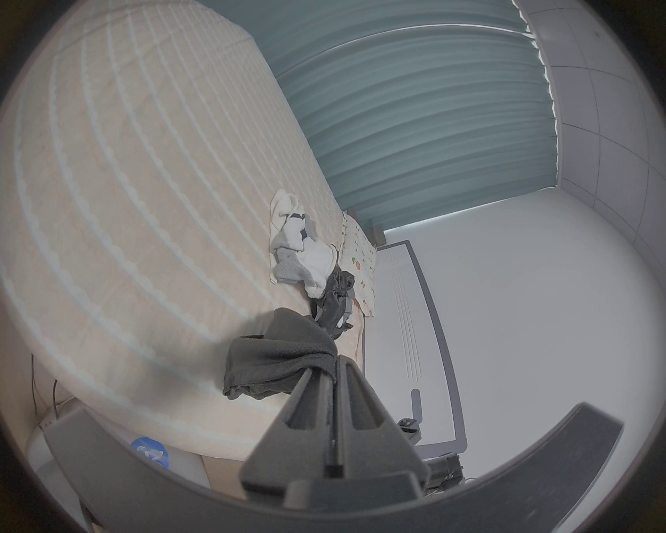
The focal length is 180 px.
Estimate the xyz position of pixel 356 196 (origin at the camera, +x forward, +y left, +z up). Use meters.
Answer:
(1.670, -0.231, 0.675)

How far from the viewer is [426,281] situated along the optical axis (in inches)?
44.25

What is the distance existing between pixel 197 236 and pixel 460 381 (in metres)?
1.04

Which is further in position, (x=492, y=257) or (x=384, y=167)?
(x=384, y=167)

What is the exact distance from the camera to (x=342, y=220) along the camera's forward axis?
1313 millimetres

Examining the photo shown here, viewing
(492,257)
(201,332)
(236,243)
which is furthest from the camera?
(492,257)

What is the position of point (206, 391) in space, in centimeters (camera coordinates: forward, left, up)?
(21.5, 20.2, -20.2)

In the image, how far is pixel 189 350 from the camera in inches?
8.55

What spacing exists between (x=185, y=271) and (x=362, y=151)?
158.2cm

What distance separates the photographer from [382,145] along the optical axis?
1318 mm

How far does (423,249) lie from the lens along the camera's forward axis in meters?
1.38

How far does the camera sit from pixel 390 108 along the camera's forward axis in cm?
110.3

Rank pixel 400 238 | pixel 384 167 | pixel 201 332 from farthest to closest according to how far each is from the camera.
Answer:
pixel 400 238
pixel 384 167
pixel 201 332

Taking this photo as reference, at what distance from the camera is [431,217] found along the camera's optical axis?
5.476 feet

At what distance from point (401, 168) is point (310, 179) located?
962 mm

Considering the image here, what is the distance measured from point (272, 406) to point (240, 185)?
536 millimetres

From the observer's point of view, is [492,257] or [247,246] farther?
[492,257]

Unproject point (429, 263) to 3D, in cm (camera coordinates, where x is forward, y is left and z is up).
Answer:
(123.3, -72.3, 1.8)

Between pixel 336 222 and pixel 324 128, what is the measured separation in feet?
2.87

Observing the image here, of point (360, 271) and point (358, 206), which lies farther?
point (358, 206)

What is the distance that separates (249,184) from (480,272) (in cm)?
133.8

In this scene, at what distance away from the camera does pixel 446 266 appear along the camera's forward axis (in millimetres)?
1143

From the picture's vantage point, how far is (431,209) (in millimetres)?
1631
